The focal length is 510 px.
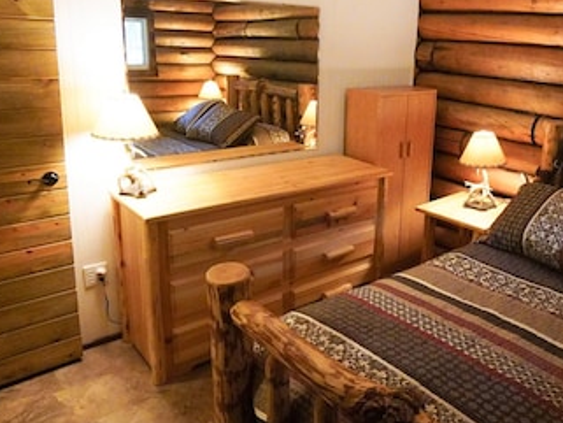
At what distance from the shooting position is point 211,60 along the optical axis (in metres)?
2.90

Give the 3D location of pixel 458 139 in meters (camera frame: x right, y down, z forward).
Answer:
(1.30, -0.53, 3.55)

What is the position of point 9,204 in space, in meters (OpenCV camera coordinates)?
(-1.17, -0.05, 2.50)

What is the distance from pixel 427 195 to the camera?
145 inches

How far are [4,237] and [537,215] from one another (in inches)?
95.7

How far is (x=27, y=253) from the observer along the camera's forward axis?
102 inches

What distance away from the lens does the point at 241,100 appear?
306 cm

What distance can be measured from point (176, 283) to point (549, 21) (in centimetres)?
259

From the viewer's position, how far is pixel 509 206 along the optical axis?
2.49m

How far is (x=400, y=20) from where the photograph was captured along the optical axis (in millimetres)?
3540

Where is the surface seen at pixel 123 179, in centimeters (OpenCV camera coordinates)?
(-74, -17, 266)

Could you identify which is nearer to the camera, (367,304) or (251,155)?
(367,304)

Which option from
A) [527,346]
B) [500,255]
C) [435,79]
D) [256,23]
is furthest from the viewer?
[435,79]

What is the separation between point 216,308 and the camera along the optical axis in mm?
1711

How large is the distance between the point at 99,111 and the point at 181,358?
50.0 inches

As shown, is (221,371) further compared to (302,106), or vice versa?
(302,106)

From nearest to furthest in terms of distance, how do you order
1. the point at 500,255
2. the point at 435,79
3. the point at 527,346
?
the point at 527,346 → the point at 500,255 → the point at 435,79

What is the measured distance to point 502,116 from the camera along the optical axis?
3.20m

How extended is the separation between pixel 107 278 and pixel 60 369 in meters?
0.47

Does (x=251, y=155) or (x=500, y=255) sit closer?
(x=500, y=255)

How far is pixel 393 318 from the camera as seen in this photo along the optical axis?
1.83 meters

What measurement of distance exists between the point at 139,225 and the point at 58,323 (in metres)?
0.67

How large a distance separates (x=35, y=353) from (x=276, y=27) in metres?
2.11
